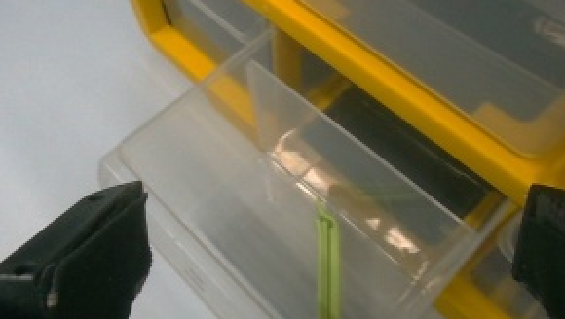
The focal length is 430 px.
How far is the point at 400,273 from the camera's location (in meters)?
0.234

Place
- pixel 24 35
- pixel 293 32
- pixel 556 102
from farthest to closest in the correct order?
pixel 24 35
pixel 293 32
pixel 556 102

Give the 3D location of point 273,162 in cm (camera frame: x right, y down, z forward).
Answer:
(-0.5, 0.2, 27.3)

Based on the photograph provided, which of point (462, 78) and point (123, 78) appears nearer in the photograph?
point (462, 78)

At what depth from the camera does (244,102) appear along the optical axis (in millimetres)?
208

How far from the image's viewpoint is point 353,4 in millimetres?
149

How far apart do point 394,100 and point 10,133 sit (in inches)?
10.46

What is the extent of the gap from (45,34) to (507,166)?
34.5cm

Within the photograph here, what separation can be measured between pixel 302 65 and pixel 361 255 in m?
0.111

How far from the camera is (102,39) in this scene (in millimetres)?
334

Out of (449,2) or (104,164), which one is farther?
(104,164)

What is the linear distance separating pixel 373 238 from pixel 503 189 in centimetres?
10.8

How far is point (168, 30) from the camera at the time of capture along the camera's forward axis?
30.3 centimetres

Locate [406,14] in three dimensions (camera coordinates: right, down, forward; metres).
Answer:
(0.039, -0.045, 0.134)

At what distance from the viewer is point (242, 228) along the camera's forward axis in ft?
0.825

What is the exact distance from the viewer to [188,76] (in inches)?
11.75

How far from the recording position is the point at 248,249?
0.803ft
